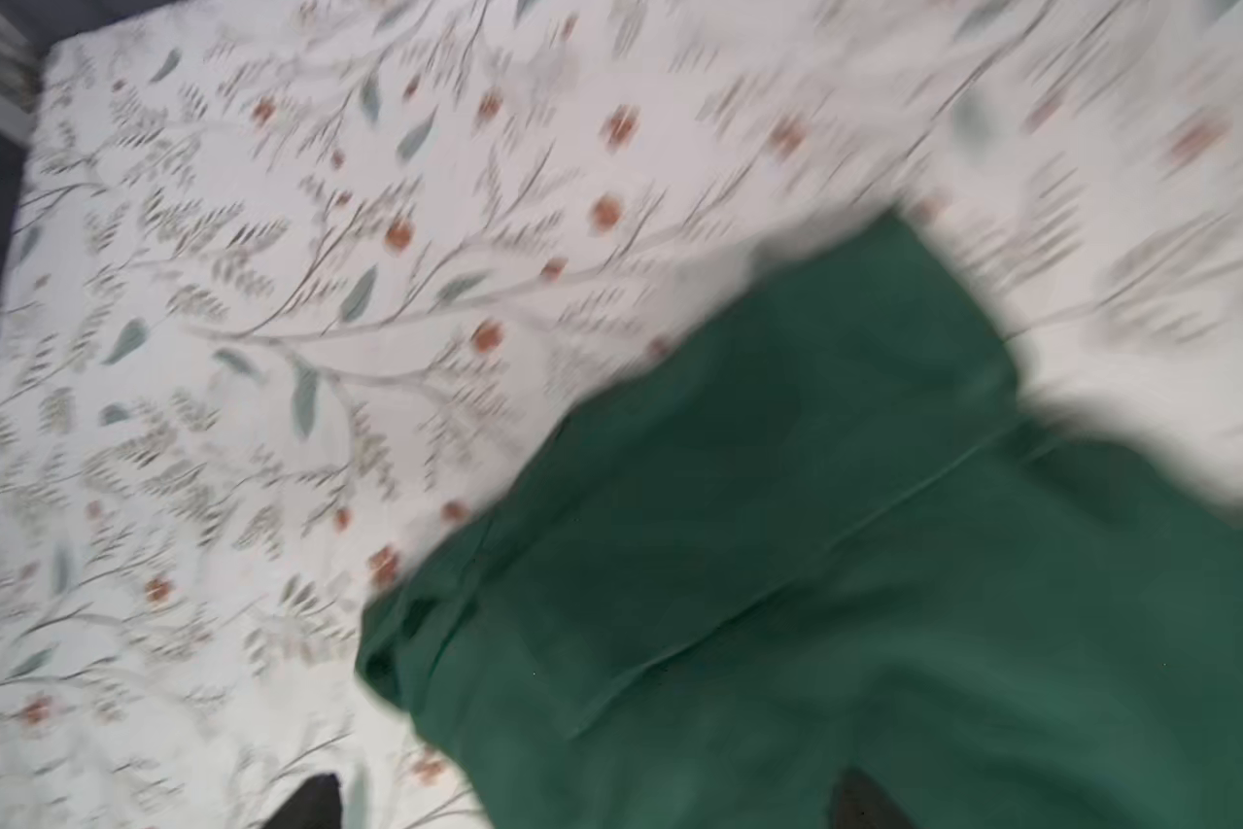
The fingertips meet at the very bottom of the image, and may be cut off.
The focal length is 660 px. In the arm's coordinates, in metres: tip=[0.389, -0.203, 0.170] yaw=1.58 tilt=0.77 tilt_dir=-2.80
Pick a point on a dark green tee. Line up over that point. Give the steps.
Dark green tee: pixel (797, 569)
Where the gripper would land: (703, 698)
Error right in the image ≈ 0.035 m
Error up in the image ≈ 0.039 m
Image right, in the arm's axes = (cos(yaw), sin(yaw)) = (cos(1.58), sin(1.58)) = (-0.009, 1.000)
Image up, in the arm's axes = (-sin(yaw), cos(yaw)) = (-1.000, -0.009)
Move = error right × image right + error up × image up = 0.035 × (-0.009, 1.000) + 0.039 × (-1.000, -0.009) = (-0.039, 0.035) m
Goal = tip + move = (0.389, -0.203) + (-0.039, 0.035) = (0.350, -0.168) m
Length of the move = √((-0.039)² + 0.035²) = 0.052 m
Lined up to begin with (within 0.02 m)? 0.052 ≥ 0.02, so no
